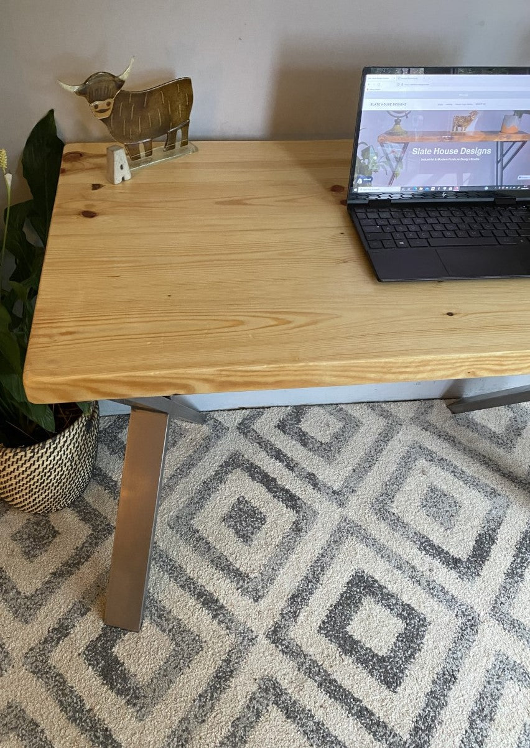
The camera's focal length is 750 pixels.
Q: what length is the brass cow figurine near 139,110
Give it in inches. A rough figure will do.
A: Somewhere around 8 in.
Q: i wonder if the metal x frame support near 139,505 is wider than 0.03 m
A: yep
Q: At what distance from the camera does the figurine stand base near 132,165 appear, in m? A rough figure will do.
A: It's about 1.14 m away.
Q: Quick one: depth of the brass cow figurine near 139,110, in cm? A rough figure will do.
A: 110 cm, roughly.
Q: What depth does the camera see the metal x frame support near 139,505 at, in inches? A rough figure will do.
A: 49 in.
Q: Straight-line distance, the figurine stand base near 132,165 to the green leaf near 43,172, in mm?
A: I'd say 153 mm.
